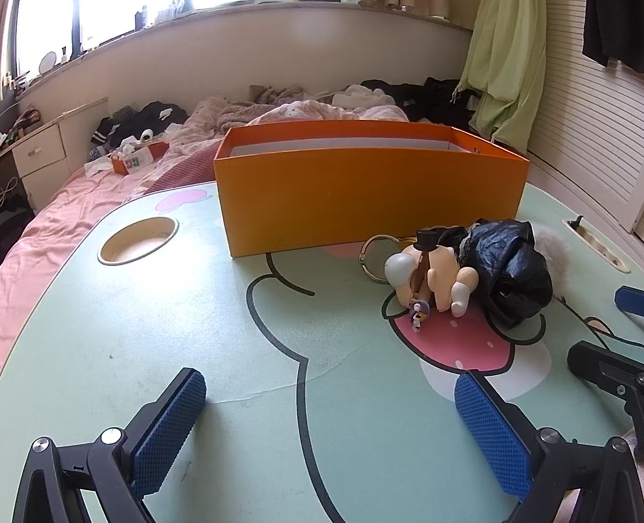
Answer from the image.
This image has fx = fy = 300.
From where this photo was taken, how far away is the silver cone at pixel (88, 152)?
not in view
Give me the range from the camera to point (393, 88).
about 1.108 m
What's the depth of point (211, 123) in this frame?
about 0.966 m
Where in the image can you see an orange box?
(369, 196)
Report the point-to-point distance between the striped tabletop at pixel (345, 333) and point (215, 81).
not in frame
distance camera the green cartoon table at pixel (186, 341)
about 0.129 m
Where in the image do you see the doll, and how far from the camera (in m)?
(432, 273), 0.130 m
